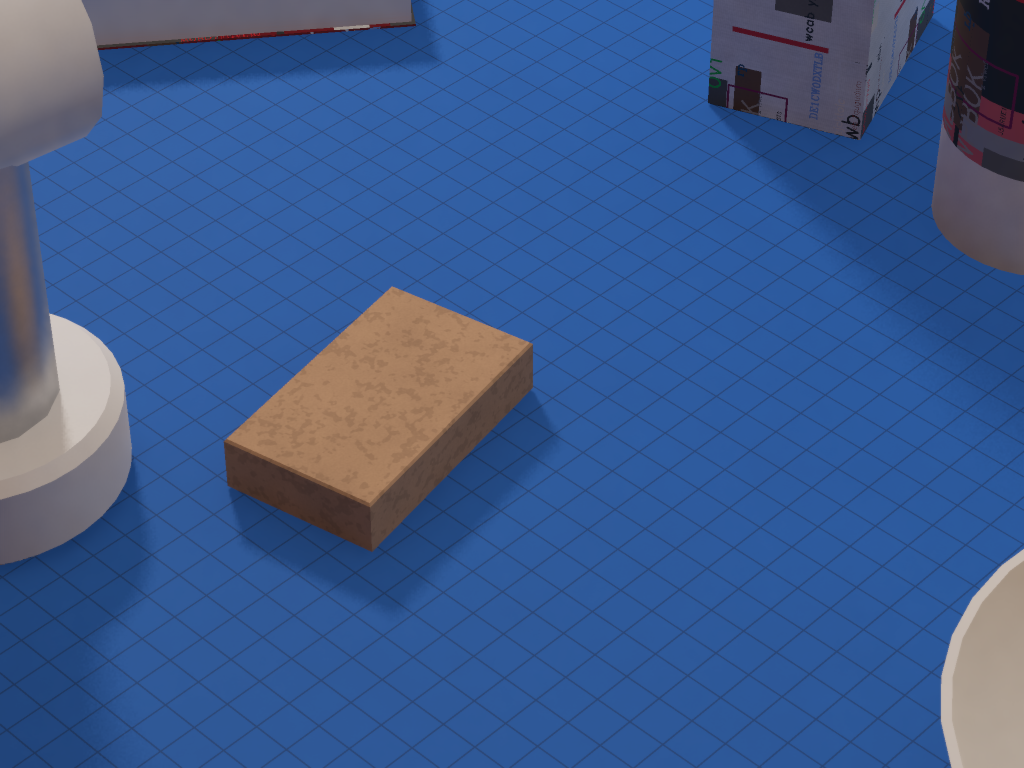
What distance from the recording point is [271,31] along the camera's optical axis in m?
1.098

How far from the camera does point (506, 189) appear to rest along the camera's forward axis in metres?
1.020

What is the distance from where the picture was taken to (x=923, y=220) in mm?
1006

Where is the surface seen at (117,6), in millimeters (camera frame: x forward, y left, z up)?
(1081, 155, 148)

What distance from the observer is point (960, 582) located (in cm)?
86.3

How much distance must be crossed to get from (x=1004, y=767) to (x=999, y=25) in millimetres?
277

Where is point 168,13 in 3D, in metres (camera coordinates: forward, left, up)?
(1.086, 0.135, 0.146)

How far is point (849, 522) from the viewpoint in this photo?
34.80 inches

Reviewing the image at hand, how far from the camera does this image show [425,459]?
2.891ft

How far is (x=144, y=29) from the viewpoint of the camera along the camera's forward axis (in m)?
1.090

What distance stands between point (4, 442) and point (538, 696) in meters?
0.186

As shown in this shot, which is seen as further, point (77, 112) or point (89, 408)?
point (89, 408)

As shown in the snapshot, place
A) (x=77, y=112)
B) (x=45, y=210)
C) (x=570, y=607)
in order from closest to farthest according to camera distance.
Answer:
(x=77, y=112) → (x=570, y=607) → (x=45, y=210)

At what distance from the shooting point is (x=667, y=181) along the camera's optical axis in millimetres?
1024

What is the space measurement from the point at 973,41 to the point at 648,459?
0.185m

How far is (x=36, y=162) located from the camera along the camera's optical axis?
1033mm

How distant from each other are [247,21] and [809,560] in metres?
0.360

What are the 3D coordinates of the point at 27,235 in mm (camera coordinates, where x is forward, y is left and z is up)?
(829, 146, 45)

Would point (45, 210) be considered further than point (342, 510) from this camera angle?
Yes

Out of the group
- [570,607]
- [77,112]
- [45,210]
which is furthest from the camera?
[45,210]

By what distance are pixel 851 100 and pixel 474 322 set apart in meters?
0.195

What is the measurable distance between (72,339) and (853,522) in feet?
0.853
